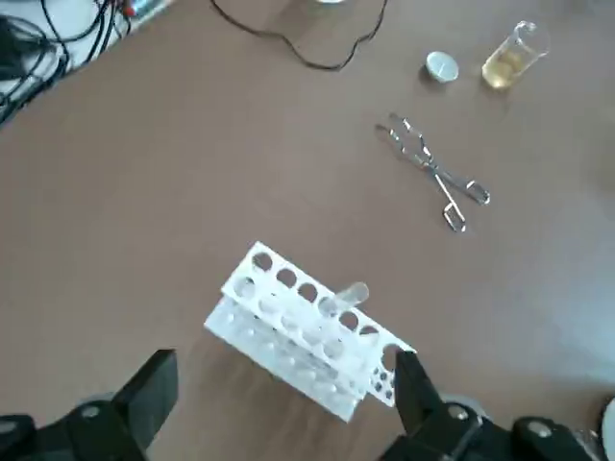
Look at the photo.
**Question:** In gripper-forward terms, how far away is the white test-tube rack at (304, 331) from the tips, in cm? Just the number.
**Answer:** 23.4

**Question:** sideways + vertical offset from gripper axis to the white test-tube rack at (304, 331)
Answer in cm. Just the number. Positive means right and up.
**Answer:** [-0.1, -8.2]

